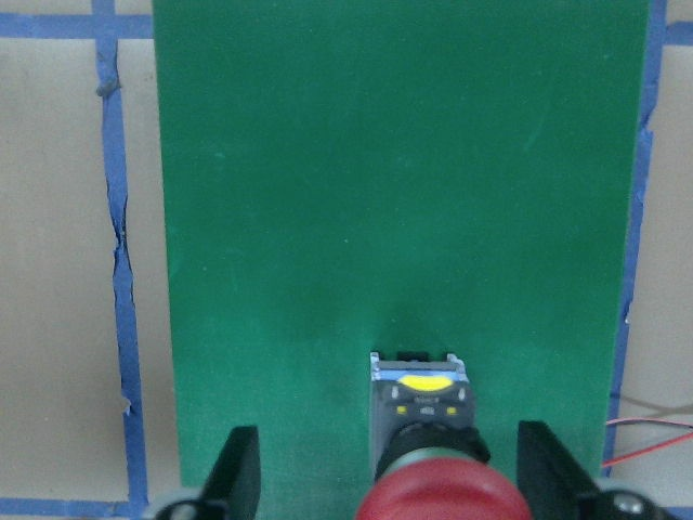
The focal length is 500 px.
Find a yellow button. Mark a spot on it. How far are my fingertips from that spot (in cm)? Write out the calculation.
Where the fingertips would meet: at (385, 441), depth ≈ 16.0 cm
Yellow button: at (425, 384), depth ≈ 15.8 cm
Forward = object depth - fingertip depth = 15.8 - 16.0 = -0.2 cm
Right of the fingertips ≈ 1.2 cm
Down from the fingertips ≈ -1.9 cm
Straight-line distance = √(forward² + right² + down²) = √((-0.2)² + 1.2² + (-1.9)²) = 2.3 cm
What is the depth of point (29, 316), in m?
0.245
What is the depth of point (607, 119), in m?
0.158
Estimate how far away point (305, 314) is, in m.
0.168
